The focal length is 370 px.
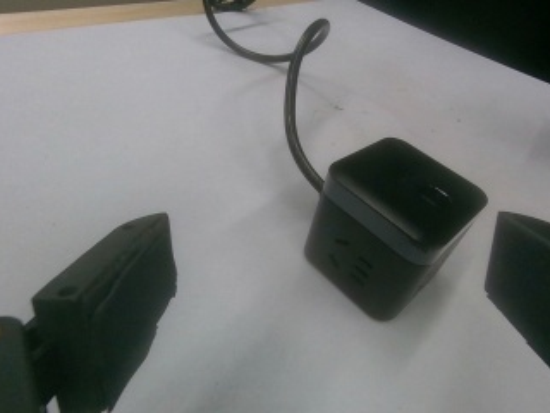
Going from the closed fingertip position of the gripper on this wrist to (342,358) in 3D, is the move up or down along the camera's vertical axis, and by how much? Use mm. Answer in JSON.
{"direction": "down", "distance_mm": 59}

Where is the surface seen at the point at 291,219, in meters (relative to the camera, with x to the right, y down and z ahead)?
(0.010, 0.008, 0.219)

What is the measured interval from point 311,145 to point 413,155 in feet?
0.349

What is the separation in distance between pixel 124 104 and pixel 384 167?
0.650ft

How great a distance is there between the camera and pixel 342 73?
384 mm

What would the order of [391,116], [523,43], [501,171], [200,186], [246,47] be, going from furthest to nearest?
[523,43] → [246,47] → [391,116] → [501,171] → [200,186]

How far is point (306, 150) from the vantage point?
0.891 feet

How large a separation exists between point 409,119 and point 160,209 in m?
0.240

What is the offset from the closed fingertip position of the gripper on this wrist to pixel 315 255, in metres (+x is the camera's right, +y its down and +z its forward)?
(0.005, 0.017, 0.076)

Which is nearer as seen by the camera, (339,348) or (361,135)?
(339,348)

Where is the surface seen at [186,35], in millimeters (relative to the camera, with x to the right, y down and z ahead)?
(-89, -173, 380)

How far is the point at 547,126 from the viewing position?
0.378 m

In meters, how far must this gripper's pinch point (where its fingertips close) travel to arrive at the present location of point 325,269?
0.078

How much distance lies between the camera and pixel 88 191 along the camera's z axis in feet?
0.685

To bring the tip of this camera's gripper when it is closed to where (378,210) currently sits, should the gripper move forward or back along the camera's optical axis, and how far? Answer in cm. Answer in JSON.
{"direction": "forward", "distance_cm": 3.6}

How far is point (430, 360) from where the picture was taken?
168 mm

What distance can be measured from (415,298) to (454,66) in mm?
387

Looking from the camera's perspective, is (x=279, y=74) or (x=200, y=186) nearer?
(x=200, y=186)

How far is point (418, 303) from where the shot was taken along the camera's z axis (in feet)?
0.622

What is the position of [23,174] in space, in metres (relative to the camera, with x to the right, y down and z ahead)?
(-0.137, -0.017, 0.210)

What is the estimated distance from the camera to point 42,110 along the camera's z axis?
0.252 m

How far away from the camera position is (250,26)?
1.420 feet

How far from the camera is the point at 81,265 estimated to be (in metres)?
0.066

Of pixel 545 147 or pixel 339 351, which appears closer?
pixel 339 351

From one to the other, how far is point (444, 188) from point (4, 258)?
20.0 cm

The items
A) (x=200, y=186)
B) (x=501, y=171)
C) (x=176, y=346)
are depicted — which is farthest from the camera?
(x=501, y=171)

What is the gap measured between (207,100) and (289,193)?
0.382 ft
